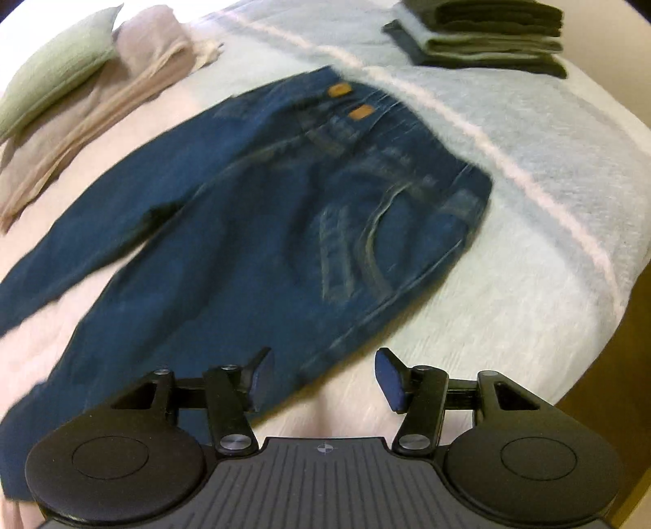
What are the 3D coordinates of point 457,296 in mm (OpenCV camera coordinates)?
(111, 9, 225)

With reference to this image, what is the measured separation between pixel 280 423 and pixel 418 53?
0.55 meters

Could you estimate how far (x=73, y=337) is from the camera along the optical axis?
0.26 m

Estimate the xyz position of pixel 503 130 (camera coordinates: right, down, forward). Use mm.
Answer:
(233, -195, 293)

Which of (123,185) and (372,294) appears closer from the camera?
(372,294)

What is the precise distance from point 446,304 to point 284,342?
13.0 cm

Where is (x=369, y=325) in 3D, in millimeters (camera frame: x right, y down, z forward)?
(37, 29, 216)

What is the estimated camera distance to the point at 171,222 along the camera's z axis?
28.5 centimetres

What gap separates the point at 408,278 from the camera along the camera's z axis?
0.22m

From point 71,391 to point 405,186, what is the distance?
0.41m

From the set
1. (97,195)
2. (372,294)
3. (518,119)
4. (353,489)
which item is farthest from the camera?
(97,195)

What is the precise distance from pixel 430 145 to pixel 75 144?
28.48 inches

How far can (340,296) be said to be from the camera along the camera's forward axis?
22.8cm

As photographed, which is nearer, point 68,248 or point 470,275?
point 470,275

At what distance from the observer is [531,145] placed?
27.5 cm

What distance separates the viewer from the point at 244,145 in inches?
12.12

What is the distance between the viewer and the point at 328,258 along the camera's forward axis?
0.24 meters

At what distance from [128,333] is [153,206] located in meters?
0.14

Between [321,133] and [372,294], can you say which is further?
[321,133]

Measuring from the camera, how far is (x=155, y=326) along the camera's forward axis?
0.25m

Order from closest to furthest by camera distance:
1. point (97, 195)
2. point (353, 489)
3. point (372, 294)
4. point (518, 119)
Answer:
point (353, 489)
point (372, 294)
point (518, 119)
point (97, 195)

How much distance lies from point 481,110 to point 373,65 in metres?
0.19

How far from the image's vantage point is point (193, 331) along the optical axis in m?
0.24
